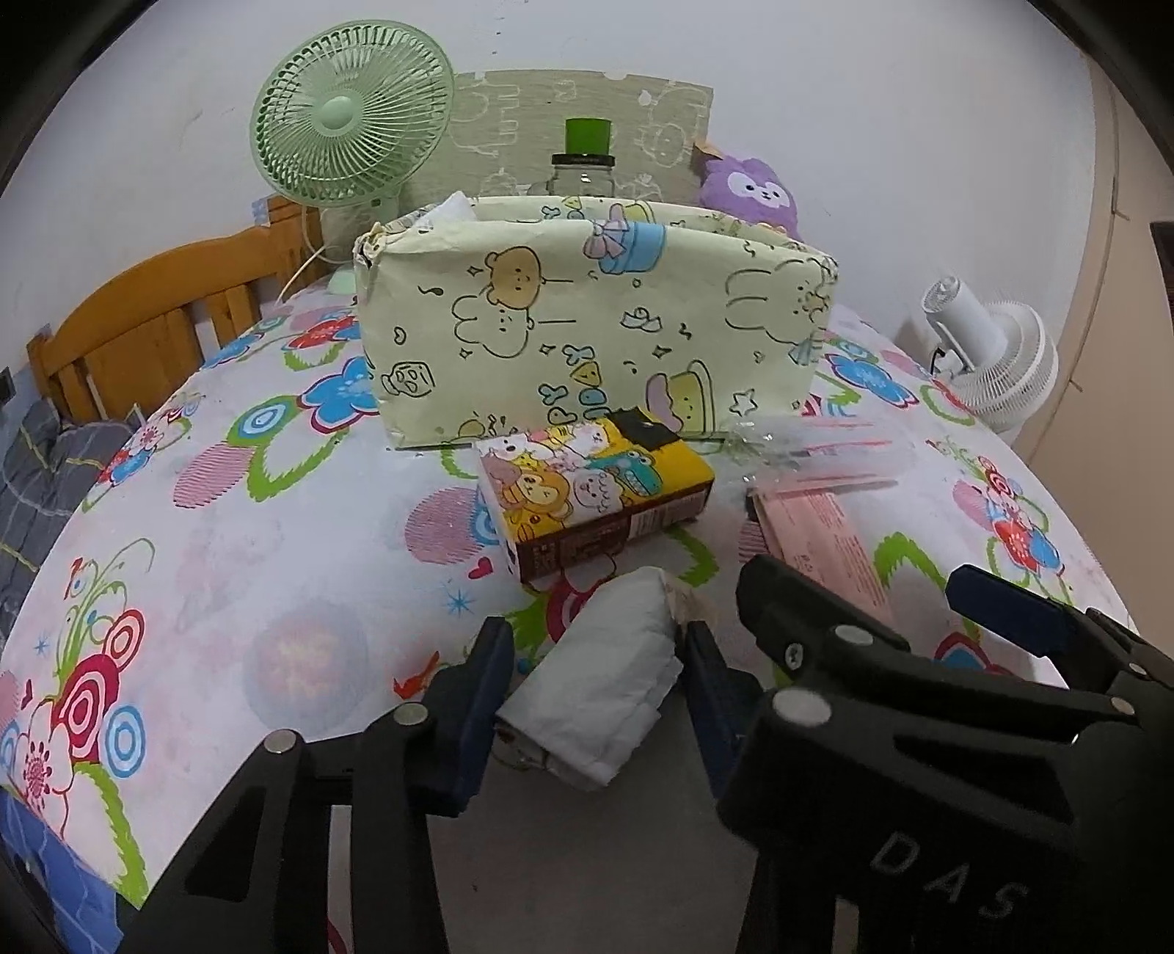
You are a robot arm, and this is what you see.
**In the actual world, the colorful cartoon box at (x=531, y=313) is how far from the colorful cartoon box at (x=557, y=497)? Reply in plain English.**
A straight line from the colorful cartoon box at (x=531, y=313) to the colorful cartoon box at (x=557, y=497) would be 71 mm long.

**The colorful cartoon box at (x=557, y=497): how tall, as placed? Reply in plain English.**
As it sits, the colorful cartoon box at (x=557, y=497) is 25 mm tall.

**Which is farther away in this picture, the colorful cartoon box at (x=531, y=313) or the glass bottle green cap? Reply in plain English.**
Between the glass bottle green cap and the colorful cartoon box at (x=531, y=313), the one that lies farther from the camera is the glass bottle green cap.

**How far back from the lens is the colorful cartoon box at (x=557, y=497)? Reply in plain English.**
The estimated depth of the colorful cartoon box at (x=557, y=497) from the camera is 139 mm.

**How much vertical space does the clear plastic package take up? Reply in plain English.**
As it sits, the clear plastic package is 28 mm tall.

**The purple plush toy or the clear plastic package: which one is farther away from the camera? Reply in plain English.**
Of the purple plush toy and the clear plastic package, the one sitting further away is the purple plush toy.

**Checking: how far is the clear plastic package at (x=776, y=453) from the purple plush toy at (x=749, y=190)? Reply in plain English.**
A string stretched from the clear plastic package at (x=776, y=453) to the purple plush toy at (x=749, y=190) would measure 493 mm.

